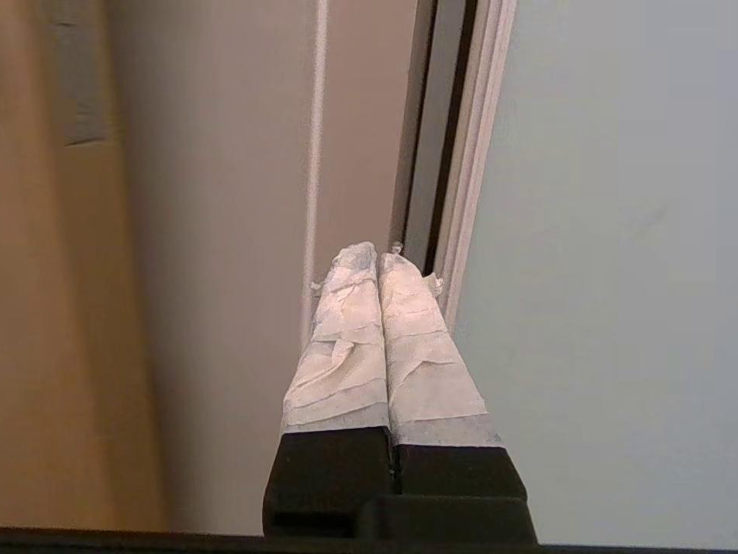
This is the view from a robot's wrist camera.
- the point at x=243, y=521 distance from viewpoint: 47.5 cm
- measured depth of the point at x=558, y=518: 42.0 cm
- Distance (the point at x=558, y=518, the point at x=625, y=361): 15.6 cm
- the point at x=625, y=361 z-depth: 35.6 cm
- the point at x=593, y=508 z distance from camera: 40.7 cm
